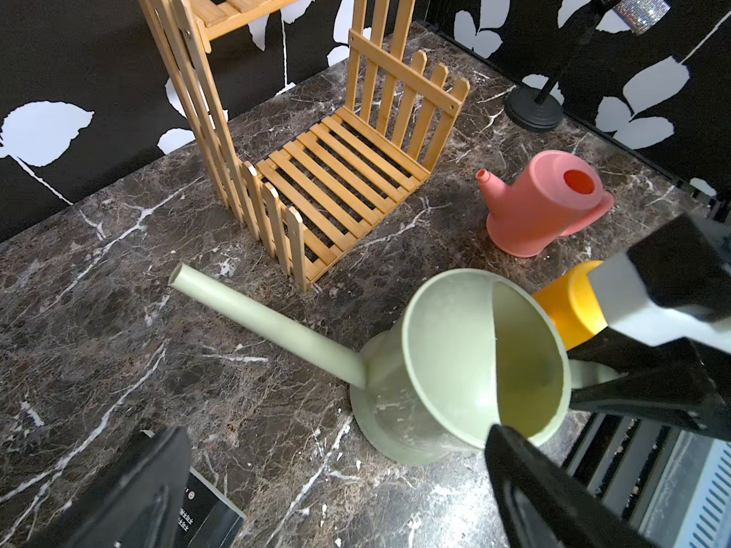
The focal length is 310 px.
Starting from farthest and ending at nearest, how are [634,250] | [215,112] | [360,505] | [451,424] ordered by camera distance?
[360,505] → [215,112] → [451,424] → [634,250]

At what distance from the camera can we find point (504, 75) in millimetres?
718

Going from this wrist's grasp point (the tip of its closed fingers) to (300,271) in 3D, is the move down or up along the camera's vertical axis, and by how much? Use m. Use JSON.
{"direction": "up", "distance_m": 0.051}

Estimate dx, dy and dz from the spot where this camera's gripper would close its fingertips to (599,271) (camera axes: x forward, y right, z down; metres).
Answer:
(0.064, 0.121, -0.049)

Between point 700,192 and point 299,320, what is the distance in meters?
0.79

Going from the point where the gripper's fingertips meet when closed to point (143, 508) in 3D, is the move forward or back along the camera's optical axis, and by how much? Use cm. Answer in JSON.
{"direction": "back", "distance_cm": 2.7}

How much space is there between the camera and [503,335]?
0.26 m

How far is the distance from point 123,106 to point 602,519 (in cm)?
60.3

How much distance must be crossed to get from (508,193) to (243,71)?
0.49 metres

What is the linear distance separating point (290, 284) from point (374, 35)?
360 millimetres

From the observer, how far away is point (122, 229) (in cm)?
43.2

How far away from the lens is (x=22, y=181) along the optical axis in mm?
376

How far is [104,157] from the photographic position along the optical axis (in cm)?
43.9

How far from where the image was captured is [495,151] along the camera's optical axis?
605mm

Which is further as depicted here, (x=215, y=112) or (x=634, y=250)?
(x=215, y=112)

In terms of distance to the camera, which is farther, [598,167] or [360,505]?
[598,167]

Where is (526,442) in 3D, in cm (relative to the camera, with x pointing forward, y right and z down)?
(8.8, 4.3, 4.2)

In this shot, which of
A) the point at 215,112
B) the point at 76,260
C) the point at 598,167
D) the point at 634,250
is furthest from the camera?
the point at 598,167

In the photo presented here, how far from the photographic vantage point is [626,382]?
0.657 feet

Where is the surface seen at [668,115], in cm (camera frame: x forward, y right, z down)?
(64.9, 58.5, -28.9)

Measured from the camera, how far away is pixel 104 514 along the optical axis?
0.06m

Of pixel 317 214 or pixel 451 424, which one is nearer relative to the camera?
pixel 451 424

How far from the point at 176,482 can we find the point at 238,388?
31.7 cm

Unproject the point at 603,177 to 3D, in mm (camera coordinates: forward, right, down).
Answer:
(610, 437, -168)

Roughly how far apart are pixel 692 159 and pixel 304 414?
857mm

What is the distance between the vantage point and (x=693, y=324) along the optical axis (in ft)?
0.46

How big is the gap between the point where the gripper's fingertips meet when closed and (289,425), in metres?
0.30
